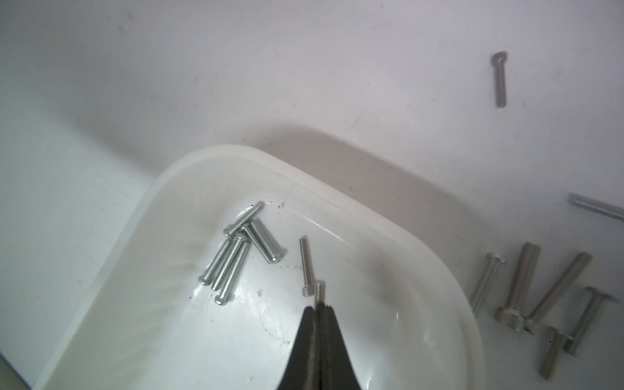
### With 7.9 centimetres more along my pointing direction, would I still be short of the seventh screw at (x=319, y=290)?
No

